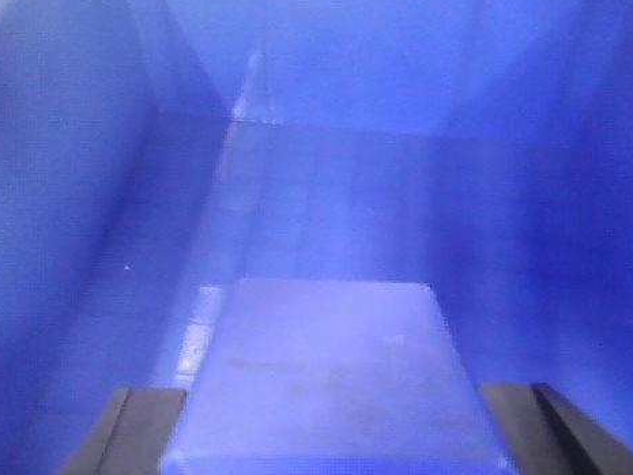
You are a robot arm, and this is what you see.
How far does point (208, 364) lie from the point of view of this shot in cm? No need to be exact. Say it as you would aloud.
nine centimetres

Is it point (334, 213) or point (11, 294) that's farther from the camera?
point (334, 213)

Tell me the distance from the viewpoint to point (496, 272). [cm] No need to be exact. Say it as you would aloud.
forty-three centimetres

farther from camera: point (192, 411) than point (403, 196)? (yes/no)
no

